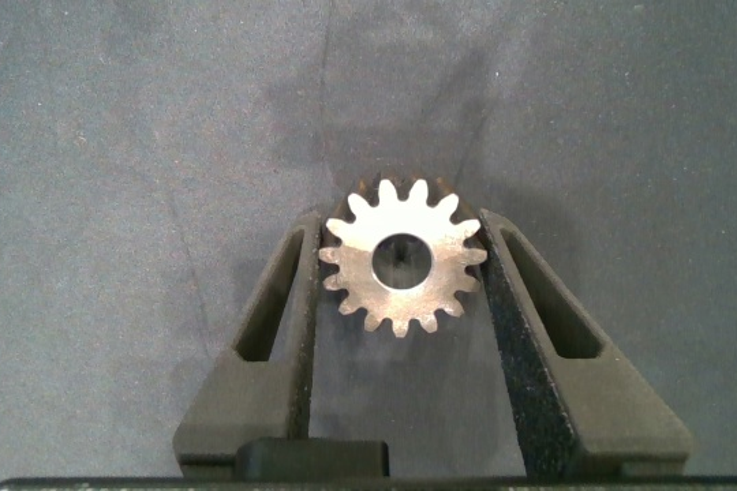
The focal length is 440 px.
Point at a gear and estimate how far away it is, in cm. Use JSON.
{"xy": [407, 217], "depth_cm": 11.2}
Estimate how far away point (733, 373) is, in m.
0.139
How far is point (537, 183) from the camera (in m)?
0.125
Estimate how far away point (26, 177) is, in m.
0.137
